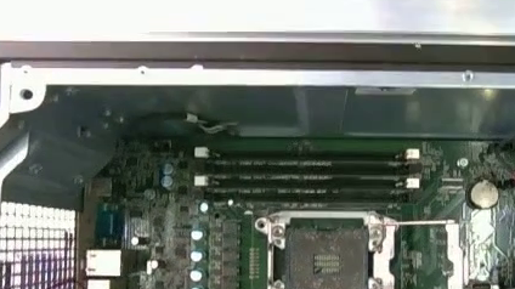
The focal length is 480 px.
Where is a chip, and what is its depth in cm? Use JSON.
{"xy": [328, 261], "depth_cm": 34.6}
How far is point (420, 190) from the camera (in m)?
0.347
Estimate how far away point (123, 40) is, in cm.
20.2
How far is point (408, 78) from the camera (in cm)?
20.3
